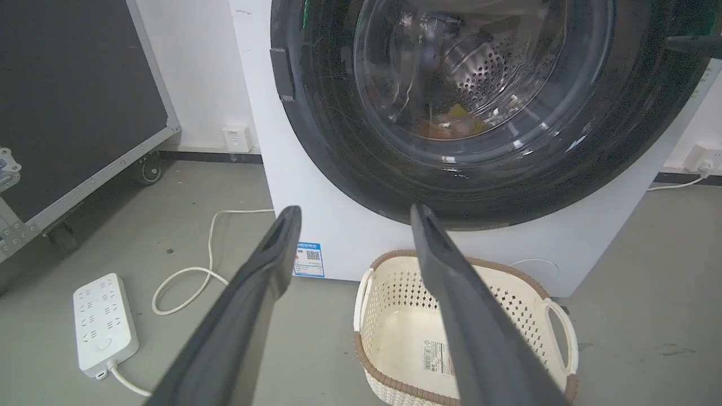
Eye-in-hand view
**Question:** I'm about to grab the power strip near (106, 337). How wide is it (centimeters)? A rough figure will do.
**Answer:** Maybe 12cm.

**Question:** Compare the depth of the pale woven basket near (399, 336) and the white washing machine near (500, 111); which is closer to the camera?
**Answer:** The white washing machine sits closer.

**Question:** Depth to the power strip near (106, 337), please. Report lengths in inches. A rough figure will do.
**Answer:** 21in, roughly.

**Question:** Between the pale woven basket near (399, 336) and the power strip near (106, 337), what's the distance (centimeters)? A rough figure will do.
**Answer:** It comes to 59cm.

